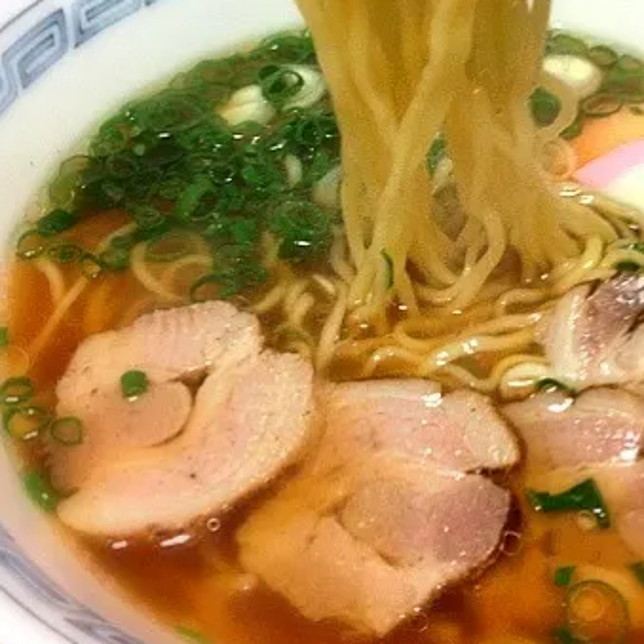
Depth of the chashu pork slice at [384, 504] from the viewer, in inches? It's roughly 15.5 inches from the lens.
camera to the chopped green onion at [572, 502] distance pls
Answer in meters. Its depth is about 0.395 meters.
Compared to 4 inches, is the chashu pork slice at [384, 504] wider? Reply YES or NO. NO.
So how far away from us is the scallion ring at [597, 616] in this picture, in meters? Its depth is about 0.377 meters.
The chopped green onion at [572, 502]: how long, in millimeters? Maybe 18 millimeters.
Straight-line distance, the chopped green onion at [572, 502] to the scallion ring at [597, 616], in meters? Just about 0.028 meters.
